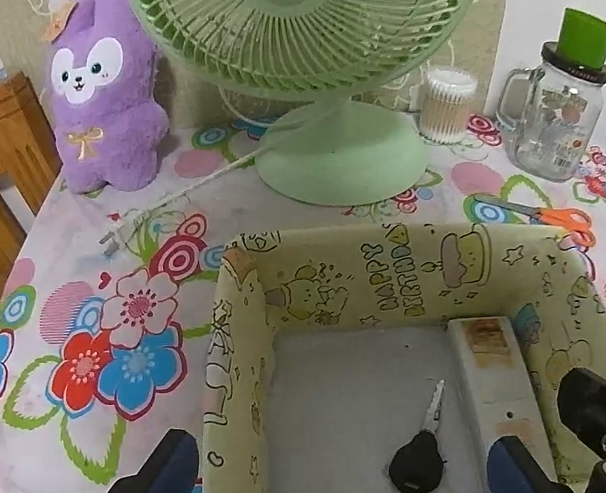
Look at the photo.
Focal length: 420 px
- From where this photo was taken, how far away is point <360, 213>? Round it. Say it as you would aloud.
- Thirty-seven centimetres
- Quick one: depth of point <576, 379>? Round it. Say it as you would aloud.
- Ten centimetres
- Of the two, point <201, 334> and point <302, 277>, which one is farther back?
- Point <201, 334>
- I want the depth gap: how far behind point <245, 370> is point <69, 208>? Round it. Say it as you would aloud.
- Twenty-two centimetres
